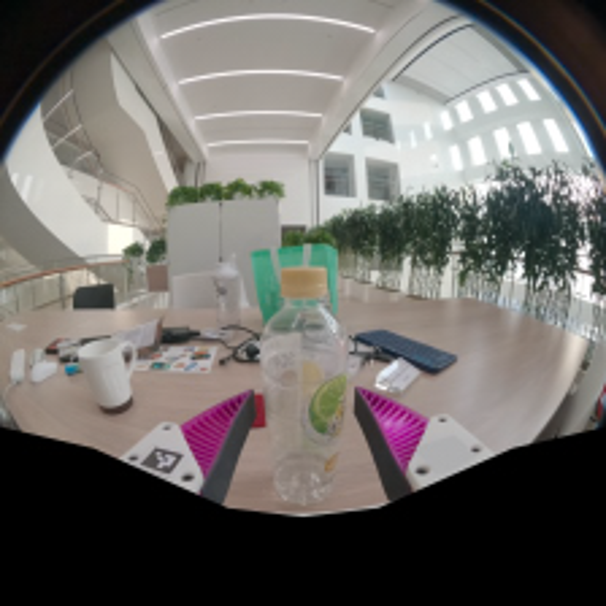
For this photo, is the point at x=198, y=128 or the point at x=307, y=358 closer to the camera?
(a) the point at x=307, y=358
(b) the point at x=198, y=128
a
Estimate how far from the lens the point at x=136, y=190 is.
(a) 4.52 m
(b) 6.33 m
a
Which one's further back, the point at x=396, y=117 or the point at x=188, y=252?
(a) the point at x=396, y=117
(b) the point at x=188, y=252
a
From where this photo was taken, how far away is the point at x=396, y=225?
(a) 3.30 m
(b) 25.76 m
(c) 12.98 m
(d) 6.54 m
a
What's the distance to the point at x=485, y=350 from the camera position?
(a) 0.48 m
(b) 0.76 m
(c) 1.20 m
a
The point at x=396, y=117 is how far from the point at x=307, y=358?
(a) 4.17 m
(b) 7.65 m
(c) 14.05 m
b
